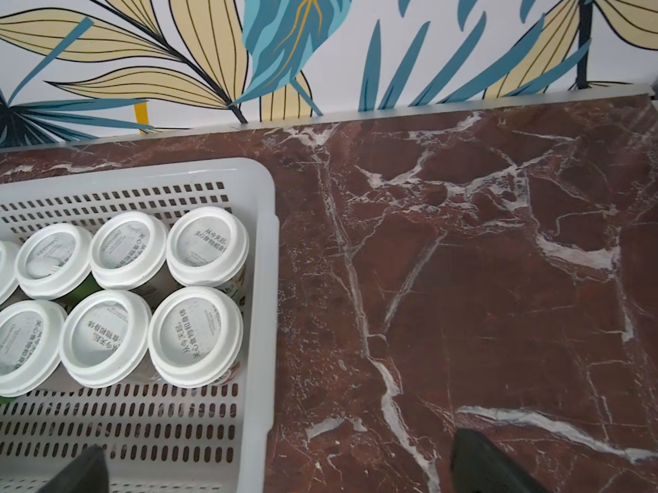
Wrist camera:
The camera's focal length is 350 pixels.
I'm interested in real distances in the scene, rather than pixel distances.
Operator: Please determine how far apart the spot at pixel [275, 483] and the spot at pixel [122, 420] are.
Robot: About 14.7 cm, straight-line.
Operator: Please determine how far apart the spot at pixel [66, 327] and the spot at pixel [232, 341] are.
Robot: About 13.6 cm, straight-line.
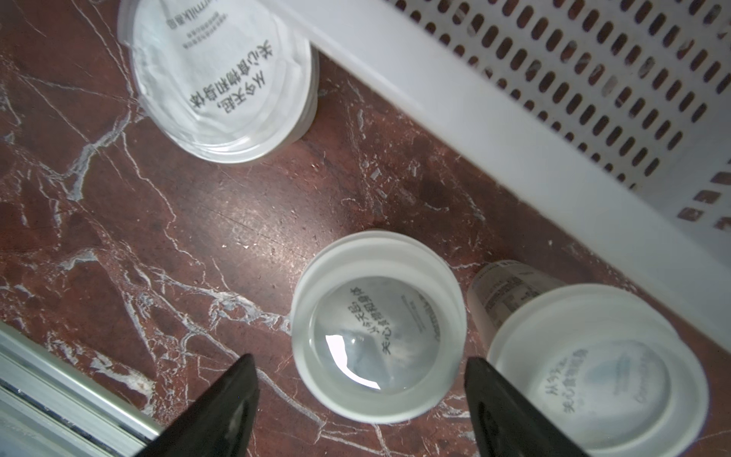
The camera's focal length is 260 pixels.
Operator: Please determine how far apart the spot at pixel [540, 242] and the spot at pixel [305, 154] are.
Robot: About 15.8 cm, straight-line.
Operator: Please determine how far apart the spot at pixel [603, 357] and the spot at pixel [224, 117] are.
Robot: About 17.8 cm, straight-line.
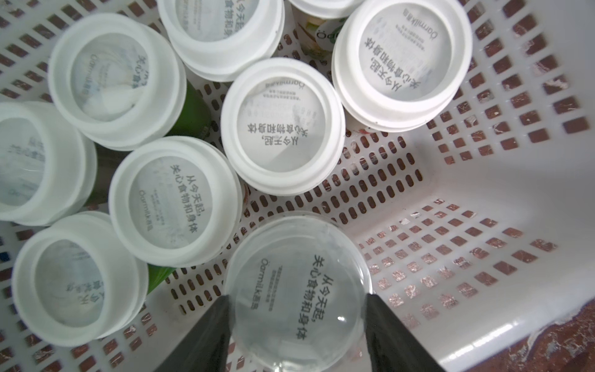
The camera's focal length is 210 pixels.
Operator: Please determine how far apart the spot at pixel [113, 131] and the spot at pixel [192, 206] are.
Robot: About 5.6 cm, straight-line.
Operator: Please determine how far apart the spot at pixel [446, 45] and the spot at pixel [244, 339] are.
Robot: About 17.2 cm, straight-line.
